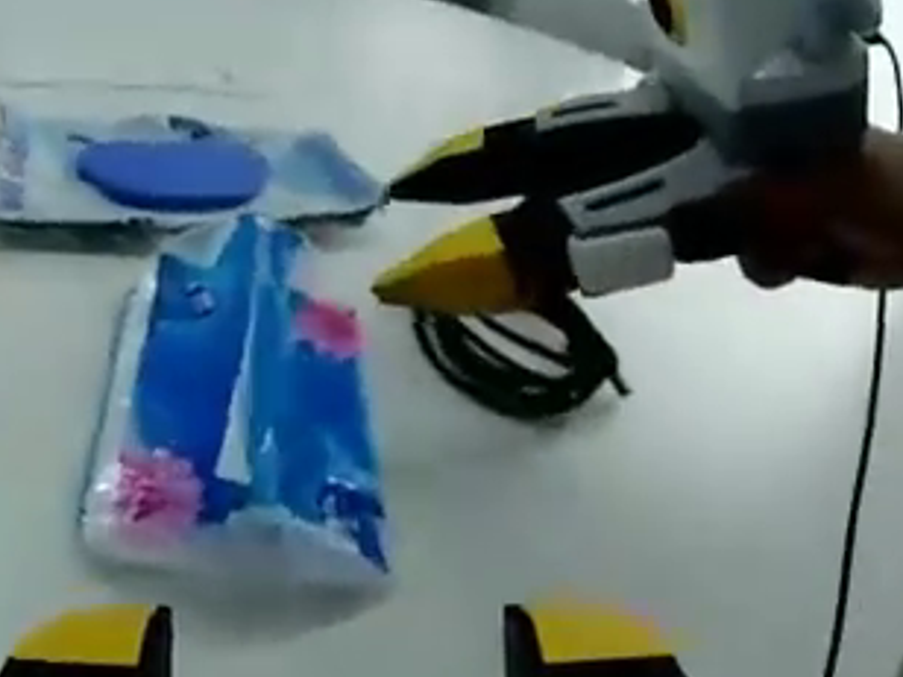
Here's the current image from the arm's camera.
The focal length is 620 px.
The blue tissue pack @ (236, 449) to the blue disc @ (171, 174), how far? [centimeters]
around 19.7 centimeters
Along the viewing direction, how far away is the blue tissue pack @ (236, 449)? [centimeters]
around 16.6 centimeters
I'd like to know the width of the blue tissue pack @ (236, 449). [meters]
around 0.096 meters
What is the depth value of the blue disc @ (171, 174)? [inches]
around 12.4 inches
